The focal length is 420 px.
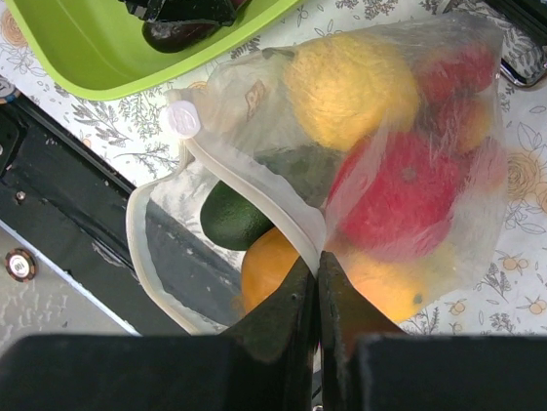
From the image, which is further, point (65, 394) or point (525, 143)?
point (525, 143)

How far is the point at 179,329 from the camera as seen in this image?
1.519 ft

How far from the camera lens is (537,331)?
35.3cm

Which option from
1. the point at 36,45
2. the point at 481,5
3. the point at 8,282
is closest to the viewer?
the point at 481,5

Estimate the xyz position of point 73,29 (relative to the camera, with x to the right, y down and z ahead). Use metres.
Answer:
(-0.180, -0.160, 0.403)

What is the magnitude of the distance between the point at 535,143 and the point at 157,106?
0.346 metres

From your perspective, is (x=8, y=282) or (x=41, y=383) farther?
(x=8, y=282)

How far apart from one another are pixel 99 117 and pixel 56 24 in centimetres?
9.2

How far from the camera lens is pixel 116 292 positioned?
1.575ft

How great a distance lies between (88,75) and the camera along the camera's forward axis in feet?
1.225

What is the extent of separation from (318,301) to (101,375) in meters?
0.068

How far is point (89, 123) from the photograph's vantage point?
1.488 feet

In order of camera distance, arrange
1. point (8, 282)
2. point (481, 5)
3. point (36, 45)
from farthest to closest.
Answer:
point (8, 282), point (36, 45), point (481, 5)

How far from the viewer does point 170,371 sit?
0.033m

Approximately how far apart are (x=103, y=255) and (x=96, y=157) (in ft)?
0.342

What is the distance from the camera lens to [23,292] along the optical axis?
0.521m

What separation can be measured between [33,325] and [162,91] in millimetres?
324

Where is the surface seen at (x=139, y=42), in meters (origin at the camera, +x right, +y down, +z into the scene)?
(-0.125, -0.154, 0.413)

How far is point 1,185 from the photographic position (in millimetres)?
500

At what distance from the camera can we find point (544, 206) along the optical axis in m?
0.333

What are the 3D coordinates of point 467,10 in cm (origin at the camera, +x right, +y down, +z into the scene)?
(15.7, -15.8, 32.4)

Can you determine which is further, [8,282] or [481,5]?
[8,282]
